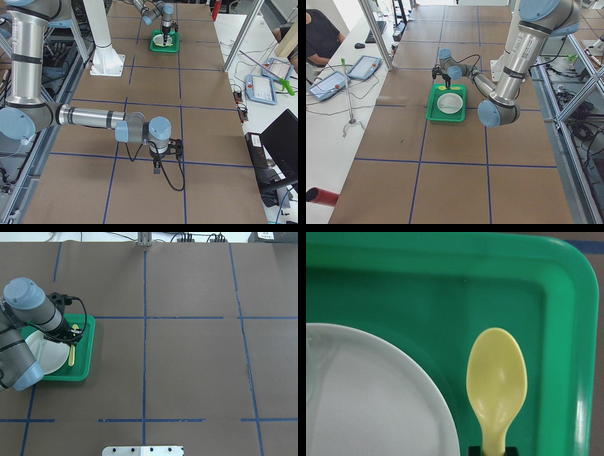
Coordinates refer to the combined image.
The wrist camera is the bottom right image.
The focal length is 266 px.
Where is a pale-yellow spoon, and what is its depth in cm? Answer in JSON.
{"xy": [496, 376], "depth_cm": 15.3}
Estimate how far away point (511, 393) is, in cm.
14.9
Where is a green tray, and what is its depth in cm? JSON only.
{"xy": [565, 324], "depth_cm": 18.3}
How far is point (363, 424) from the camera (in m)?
0.189
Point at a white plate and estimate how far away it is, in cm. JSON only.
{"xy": [371, 399], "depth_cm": 18.9}
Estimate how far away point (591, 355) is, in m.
0.173
